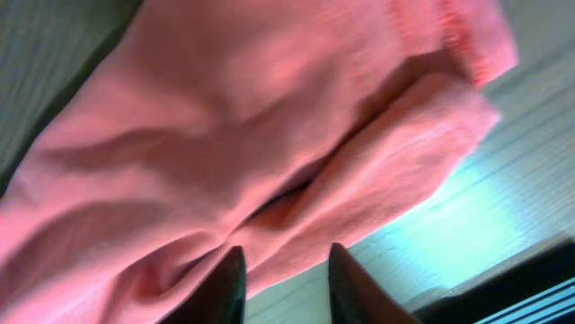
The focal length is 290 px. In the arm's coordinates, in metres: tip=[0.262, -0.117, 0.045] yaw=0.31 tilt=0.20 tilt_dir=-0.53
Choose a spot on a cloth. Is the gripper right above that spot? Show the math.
Cloth: at (272, 120)
Where the gripper would land: (271, 178)
Error right in the picture ≈ 0.002 m
Error up in the picture ≈ 0.027 m
Picture right, in the arm's axes = (cos(yaw), sin(yaw)) = (cos(0.31), sin(0.31)) = (0.952, 0.305)
Picture up, in the arm's axes = (-sin(yaw), cos(yaw)) = (-0.305, 0.952)
Move = error right × picture right + error up × picture up = 0.002 × (0.952, 0.305) + 0.027 × (-0.305, 0.952) = (-0.006, 0.026) m
New position = tip + move = (0.262, -0.117) + (-0.006, 0.026) = (0.256, -0.091) m
Length of the move = √((-0.006)² + 0.026²) = 0.027 m
Lined up (within 0.02 m)? 0.027 ≥ 0.02, so no
